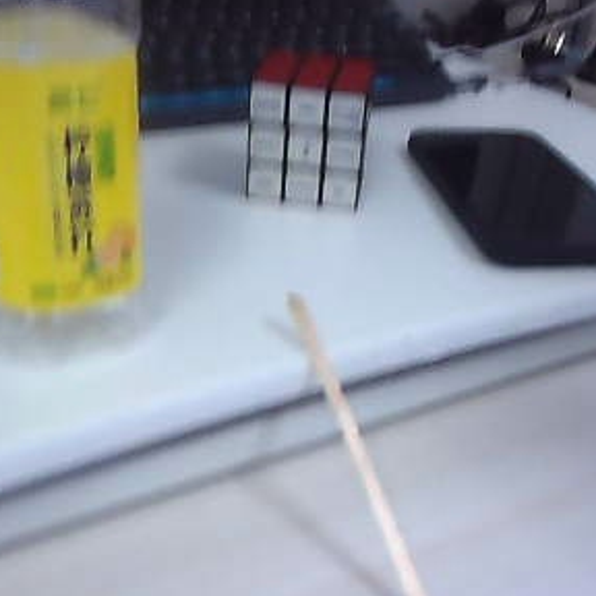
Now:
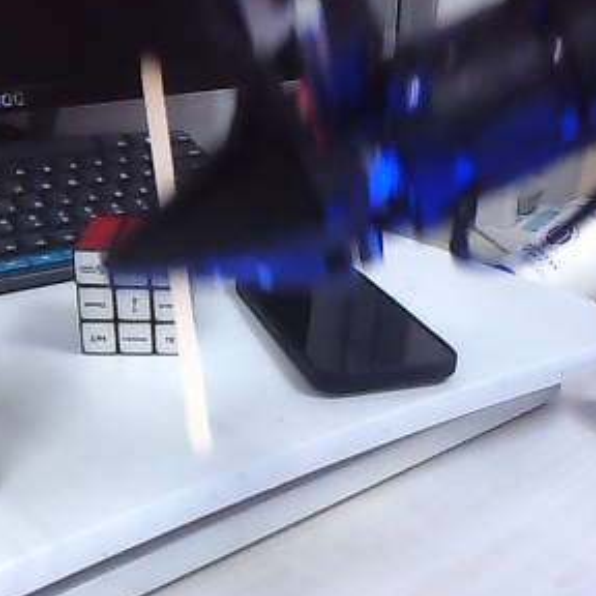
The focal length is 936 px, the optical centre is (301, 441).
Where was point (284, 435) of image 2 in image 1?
[454, 303]
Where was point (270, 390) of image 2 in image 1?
[438, 255]
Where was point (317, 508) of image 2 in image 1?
[475, 386]
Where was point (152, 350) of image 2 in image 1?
[318, 198]
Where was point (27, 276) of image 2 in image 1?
[196, 112]
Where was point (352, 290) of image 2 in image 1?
[534, 160]
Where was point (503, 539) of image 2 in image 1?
out of view
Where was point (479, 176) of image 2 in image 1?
moved
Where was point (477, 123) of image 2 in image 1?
moved
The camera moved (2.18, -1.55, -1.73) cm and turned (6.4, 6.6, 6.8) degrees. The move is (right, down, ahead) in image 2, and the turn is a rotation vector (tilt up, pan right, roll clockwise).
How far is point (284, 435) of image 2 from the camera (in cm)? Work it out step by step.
In image 1: (454, 303)
Lens distortion: small
Corrected for the turn = (454, 303) rotated by (-6.4, -6.6, -6.8) degrees = (333, 399)
Disparity in x = 333 - 284 = 49 px
Pixels from centre = 333 - 301 = 32 px
Depth = (focal length * move right - pixels from centre * move ahead) / disparity = (936 * 2.18 - 32 * (-1.73)) / 49 = (2040.48 - (-55.36)) / 49 = 2095.84 / 49 = 42.8 cm
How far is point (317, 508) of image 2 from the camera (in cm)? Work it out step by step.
In image 1: (475, 386)
Lens distortion: small
Corrected for the turn = (475, 386) rotated by (-6.4, -6.6, -6.8) degrees = (364, 477)
Disparity in x = 364 - 317 = 47 px
Pixels from centre = 364 - 301 = 63 px
Depth = (focal length * move right - pixels from centre * move ahead) / disparity = (936 * 2.18 - 63 * (-1.73)) / 47 = (2040.48 - (-108.99)) / 47 = 2149.47 / 47 = 45.7 cm
